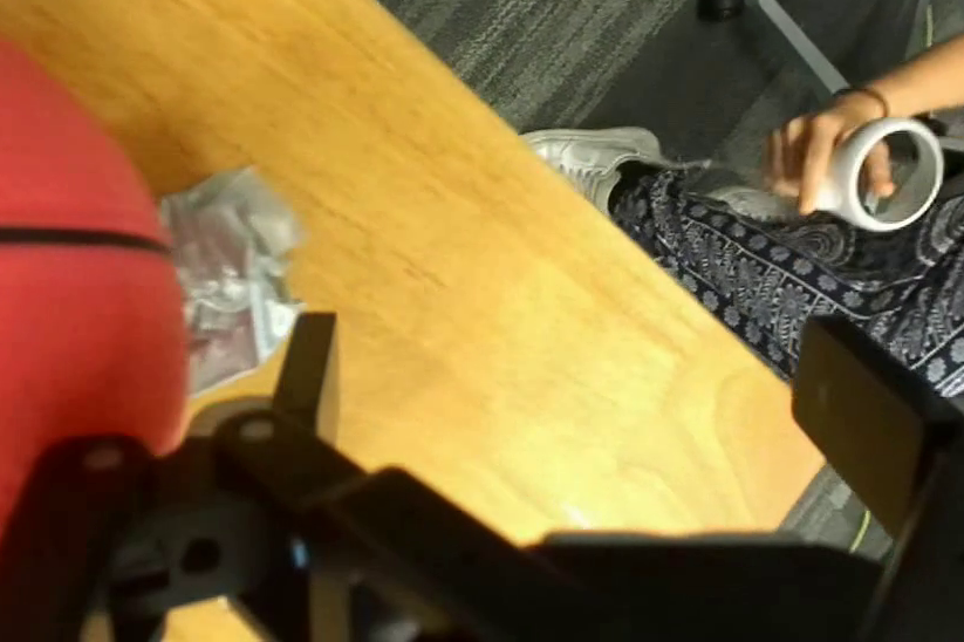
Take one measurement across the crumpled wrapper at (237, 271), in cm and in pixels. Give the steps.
Real size ≈ 4.7 cm
Opposite edges: (221, 174), (254, 369)
Size in the image = √((254 − 221)² + (369 − 174)²) = 198 px
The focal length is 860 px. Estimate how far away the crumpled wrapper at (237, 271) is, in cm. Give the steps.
Depth = focal length × real size / size in the image = 860 × 4.7 / 198 = 20.4 cm
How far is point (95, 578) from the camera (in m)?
0.087
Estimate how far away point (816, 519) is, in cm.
191.5
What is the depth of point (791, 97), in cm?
151.9
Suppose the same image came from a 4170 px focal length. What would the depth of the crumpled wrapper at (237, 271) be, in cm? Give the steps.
Depth = focal length × real size / size in the image = 4170 × 4.7 / 198 = 99.0 cm
